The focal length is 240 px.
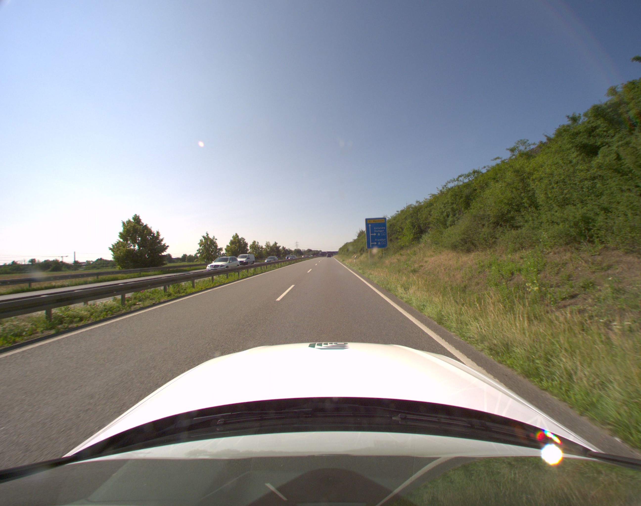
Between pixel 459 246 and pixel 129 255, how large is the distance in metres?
31.6

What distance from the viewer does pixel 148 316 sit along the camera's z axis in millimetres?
6078

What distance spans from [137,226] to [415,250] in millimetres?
29883

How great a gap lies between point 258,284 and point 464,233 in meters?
10.6

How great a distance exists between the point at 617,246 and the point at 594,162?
2.42 meters

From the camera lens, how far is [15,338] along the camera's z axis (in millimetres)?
4712

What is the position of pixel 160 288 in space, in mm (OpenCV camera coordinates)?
(-7128, 1581, 10365)

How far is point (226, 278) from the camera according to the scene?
51.7ft

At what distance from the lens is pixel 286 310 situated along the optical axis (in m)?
6.39

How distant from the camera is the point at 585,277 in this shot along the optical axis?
5729 mm

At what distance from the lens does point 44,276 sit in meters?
14.7

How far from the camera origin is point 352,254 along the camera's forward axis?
67425 mm

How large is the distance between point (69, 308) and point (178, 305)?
2634 mm

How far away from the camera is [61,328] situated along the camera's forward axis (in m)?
5.23

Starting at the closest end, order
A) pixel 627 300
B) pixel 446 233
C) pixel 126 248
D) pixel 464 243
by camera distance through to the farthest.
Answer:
pixel 627 300 → pixel 464 243 → pixel 446 233 → pixel 126 248

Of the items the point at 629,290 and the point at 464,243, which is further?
the point at 464,243

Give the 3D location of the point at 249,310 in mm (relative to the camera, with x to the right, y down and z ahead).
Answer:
(-2025, 1560, 6452)

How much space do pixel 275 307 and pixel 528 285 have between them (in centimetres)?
665

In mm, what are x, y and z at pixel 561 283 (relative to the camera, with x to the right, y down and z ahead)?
(5740, 753, 5829)

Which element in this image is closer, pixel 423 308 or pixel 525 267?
pixel 423 308

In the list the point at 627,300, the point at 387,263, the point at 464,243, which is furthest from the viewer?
the point at 387,263

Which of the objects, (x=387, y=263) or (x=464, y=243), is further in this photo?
(x=387, y=263)

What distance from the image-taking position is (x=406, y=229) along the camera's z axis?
887 inches
